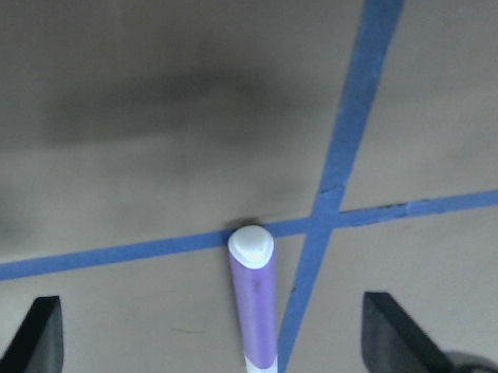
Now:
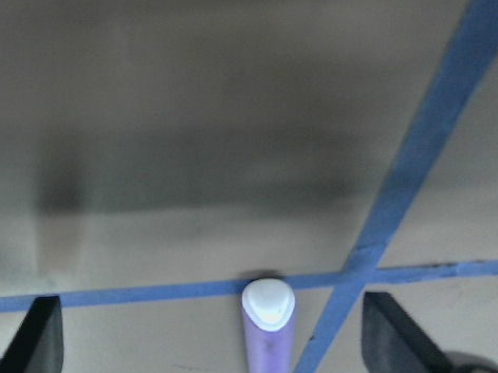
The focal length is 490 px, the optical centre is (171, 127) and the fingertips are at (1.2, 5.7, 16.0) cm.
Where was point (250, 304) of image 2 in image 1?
[235, 248]
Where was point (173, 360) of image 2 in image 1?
[172, 324]
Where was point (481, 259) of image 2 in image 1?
[426, 198]
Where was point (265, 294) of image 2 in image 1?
[248, 238]
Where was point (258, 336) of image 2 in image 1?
[246, 277]
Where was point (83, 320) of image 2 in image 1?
[87, 283]
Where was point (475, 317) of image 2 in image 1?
[429, 259]
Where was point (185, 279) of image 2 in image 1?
[177, 232]
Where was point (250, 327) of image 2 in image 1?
[237, 270]
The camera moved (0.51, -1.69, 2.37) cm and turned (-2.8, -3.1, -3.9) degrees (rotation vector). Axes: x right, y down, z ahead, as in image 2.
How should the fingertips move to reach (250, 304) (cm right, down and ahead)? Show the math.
In image 1: (235, 248)
Lens distortion: small
Without the rotation = (235, 248) rotated by (2.8, 3.1, 3.9) degrees = (254, 229)
Parallax in y = 229 - 304 = -75 px
Pixels from centre = 229 - 127 = 102 px
Depth = (focal length * move down - pixels from centre * move ahead) / parallax = (490 * (-1.69) - 102 * 2.37) / (-75) = (-828.1 - 241.74) / (-75) = -1069.84 / (-75) = 14.3 cm
Right of the camera = (x - centre x) * depth / focal length = (250 - 171) * 14.3 / 490 = 2.3 cm
Down from the camera = (y - centre y) * depth / focal length = (304 - 127) * 14.3 / 490 = 5.2 cm
From the fingertips = (right, down, depth) - fingertips = (2.3, 5.2, 14.3) - (1.2, 5.7, 16.0) = (1.1, -0.5, -1.7) cm
If I closed now, would that point be between the fingertips? yes
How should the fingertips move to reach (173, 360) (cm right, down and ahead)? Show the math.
In image 1: (172, 324)
Lens distortion: small
Without the rotation = (172, 324) rotated by (2.8, 3.1, 3.9) degrees = (186, 297)
Parallax in y = 297 - 360 = -63 px
Pixels from centre = 297 - 127 = 170 px
Depth = (focal length * move down - pixels from centre * move ahead) / parallax = (490 * (-1.69) - 170 * 2.37) / (-63) = (-828.1 - 402.9) / (-63) = -1231 / (-63) = 19.5 cm
Right of the camera = (x - centre x) * depth / focal length = (173 - 171) * 19.5 / 490 = 0.1 cm
Down from the camera = (y - centre y) * depth / focal length = (360 - 127) * 19.5 / 490 = 9.3 cm
From the fingertips = (right, down, depth) - fingertips = (0.1, 9.3, 19.5) - (1.2, 5.7, 16.0) = (-1.1, 3.6, 3.5) cm
If I closed now, would that point be between the fingertips? no
